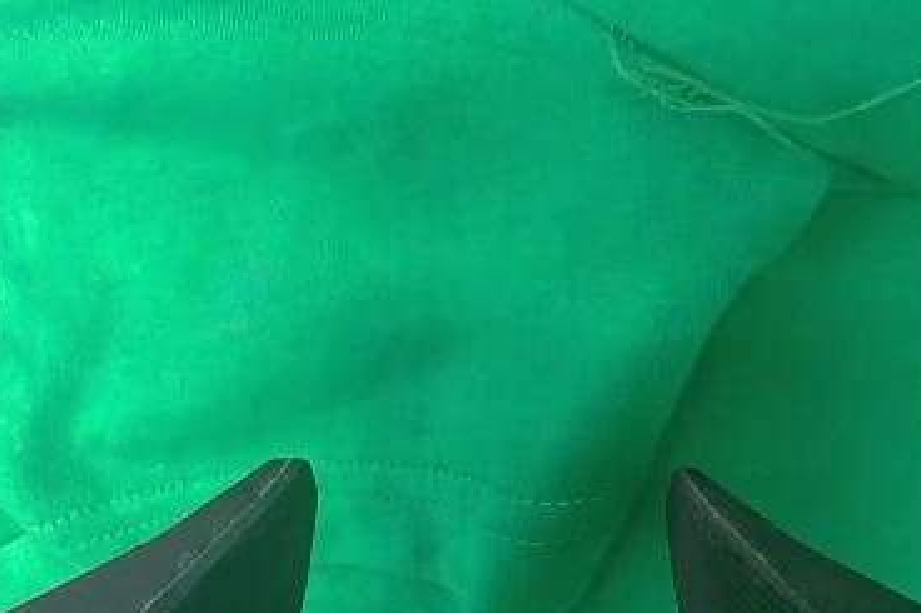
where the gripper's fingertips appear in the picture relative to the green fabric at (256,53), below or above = below
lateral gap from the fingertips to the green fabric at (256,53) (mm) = left: 38
